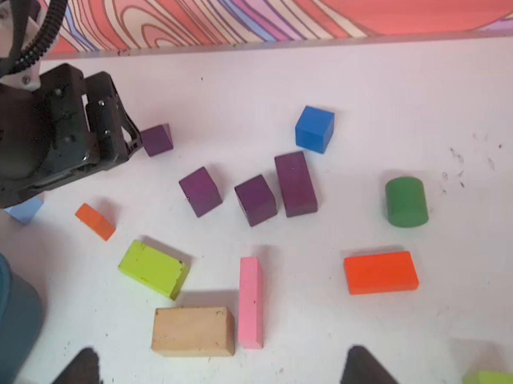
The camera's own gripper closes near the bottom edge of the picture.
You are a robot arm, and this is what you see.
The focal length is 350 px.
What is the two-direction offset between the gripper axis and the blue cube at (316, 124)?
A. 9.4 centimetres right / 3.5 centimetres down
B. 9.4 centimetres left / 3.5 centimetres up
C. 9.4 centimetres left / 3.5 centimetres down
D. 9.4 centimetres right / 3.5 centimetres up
A. 9.4 centimetres right / 3.5 centimetres down

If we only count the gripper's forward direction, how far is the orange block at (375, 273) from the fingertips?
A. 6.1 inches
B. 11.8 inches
A. 6.1 inches

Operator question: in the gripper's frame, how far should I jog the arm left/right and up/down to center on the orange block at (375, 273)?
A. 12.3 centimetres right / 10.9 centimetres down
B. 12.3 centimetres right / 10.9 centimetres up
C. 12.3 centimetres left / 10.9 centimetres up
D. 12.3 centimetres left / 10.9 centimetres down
A. 12.3 centimetres right / 10.9 centimetres down

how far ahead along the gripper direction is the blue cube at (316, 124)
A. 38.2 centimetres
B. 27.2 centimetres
B. 27.2 centimetres

